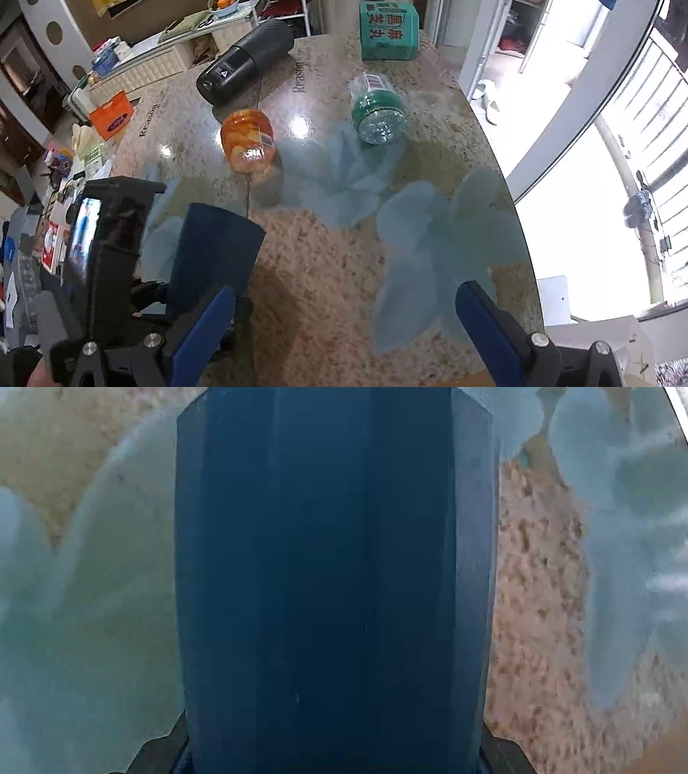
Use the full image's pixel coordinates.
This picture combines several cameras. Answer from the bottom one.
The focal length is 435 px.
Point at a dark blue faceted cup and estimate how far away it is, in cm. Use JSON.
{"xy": [337, 613], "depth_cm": 6.3}
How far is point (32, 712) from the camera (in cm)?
12.7
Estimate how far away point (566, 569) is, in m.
0.19
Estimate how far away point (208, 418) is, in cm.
6.6
